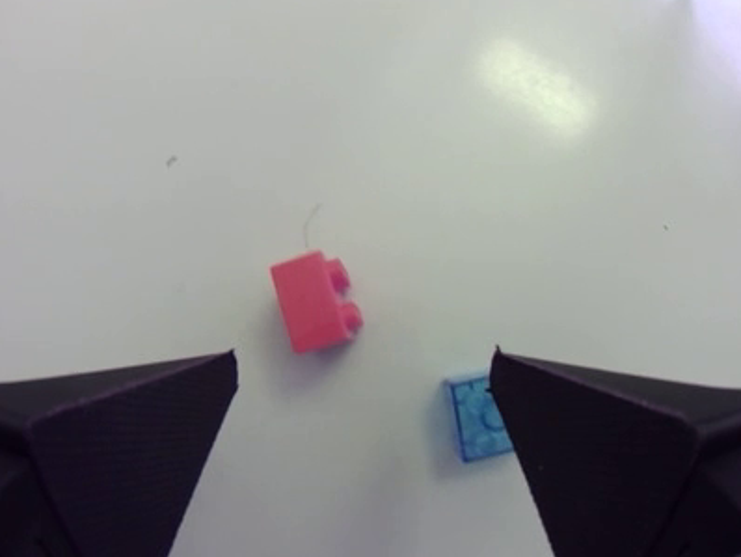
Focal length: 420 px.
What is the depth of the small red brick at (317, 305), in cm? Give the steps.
Real size: about 3.2 cm
Endpoints: (302, 256), (331, 346)
Apparent size = sqrt((331 - 302)^2 + (346 - 256)^2) = 95 px
Distance = focal length * real size / apparent size = 420 * 3.2 / 95 = 14.1 cm
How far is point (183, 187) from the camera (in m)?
0.184
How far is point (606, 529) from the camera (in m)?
0.055
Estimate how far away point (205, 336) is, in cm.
17.0
